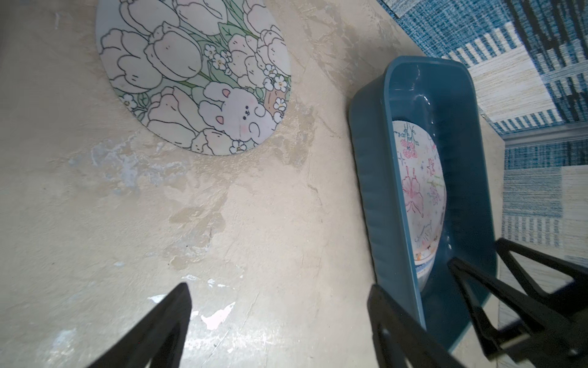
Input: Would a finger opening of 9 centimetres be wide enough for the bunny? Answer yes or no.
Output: Yes
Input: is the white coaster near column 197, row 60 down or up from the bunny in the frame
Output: Up
